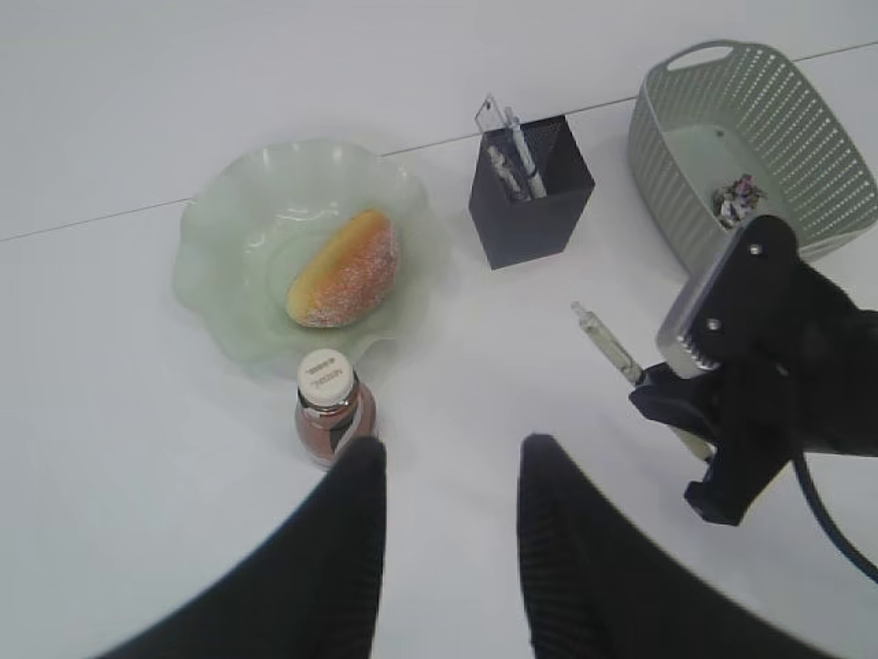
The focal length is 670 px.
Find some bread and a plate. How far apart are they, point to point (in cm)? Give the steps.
Bread: at (349, 278), depth ~ 53.5 cm
Plate: at (266, 213), depth ~ 60.5 cm
Difference in the image plane ~ 10.3 cm
Depth difference = 60.5 - 53.5 = 7.0 cm
Distance = sqrt(difference in the image plane**2 + depth difference**2) = sqrt(10.3**2 + 7.0**2) = 12.5 cm
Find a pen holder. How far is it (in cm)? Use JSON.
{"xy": [528, 229], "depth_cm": 55.8}
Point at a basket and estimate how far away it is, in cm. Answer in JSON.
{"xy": [733, 116], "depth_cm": 67.8}
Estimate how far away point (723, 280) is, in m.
0.302
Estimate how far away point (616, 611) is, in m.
0.069
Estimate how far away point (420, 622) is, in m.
0.488
